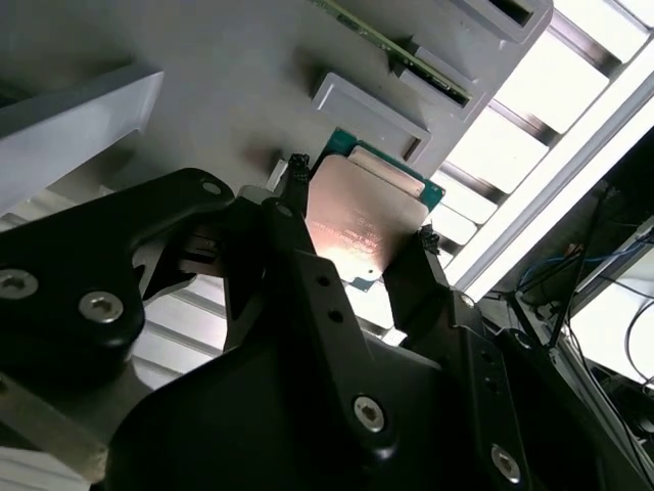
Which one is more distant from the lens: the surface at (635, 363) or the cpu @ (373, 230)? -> the surface at (635, 363)
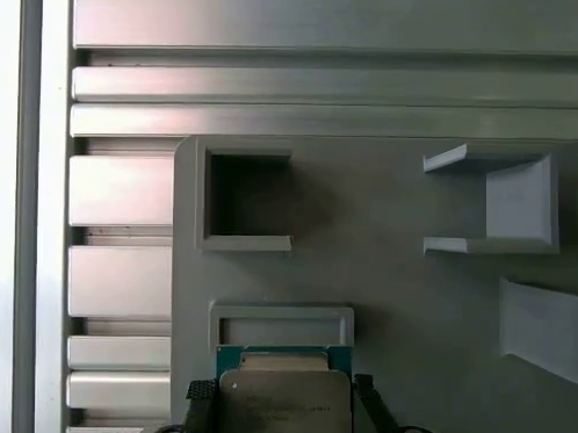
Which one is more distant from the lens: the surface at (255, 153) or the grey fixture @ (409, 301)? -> the grey fixture @ (409, 301)
